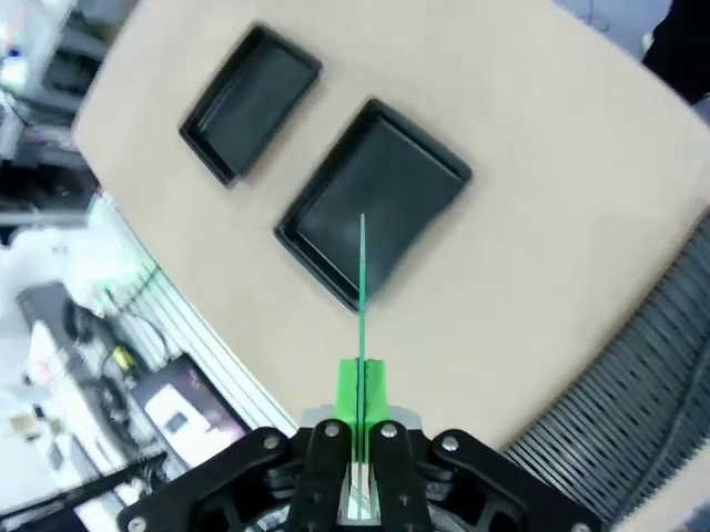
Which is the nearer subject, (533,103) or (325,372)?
(533,103)

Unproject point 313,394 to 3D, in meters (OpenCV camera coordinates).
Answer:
(-0.050, 0.144, 0.475)

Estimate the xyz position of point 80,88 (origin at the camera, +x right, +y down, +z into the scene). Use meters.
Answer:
(-1.462, -1.014, 1.583)

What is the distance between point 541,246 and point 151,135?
1.918 feet

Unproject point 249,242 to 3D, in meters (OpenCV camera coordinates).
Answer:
(-0.134, -0.045, 0.494)

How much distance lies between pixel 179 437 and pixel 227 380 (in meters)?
0.144

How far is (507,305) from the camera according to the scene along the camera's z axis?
1.259 ft

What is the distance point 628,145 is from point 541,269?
0.539 feet

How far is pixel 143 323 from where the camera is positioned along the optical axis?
78.2 cm

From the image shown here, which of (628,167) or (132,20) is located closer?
(628,167)

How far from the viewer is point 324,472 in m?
0.088

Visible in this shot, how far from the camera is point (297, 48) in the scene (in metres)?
0.417

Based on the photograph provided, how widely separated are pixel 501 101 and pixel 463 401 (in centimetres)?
32.4

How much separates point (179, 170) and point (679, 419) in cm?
71.5

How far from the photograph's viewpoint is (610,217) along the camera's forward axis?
33.7cm

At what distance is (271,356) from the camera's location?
49.5cm

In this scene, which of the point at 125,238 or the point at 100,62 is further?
the point at 100,62

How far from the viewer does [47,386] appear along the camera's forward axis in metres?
0.929

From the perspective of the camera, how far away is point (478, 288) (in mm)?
394

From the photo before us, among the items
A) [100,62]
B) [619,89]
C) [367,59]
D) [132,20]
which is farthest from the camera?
[100,62]

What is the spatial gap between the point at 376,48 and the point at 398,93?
0.069 m

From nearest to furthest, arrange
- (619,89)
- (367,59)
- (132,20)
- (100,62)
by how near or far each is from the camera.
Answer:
1. (619,89)
2. (367,59)
3. (132,20)
4. (100,62)

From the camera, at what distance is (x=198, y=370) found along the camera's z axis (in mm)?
720
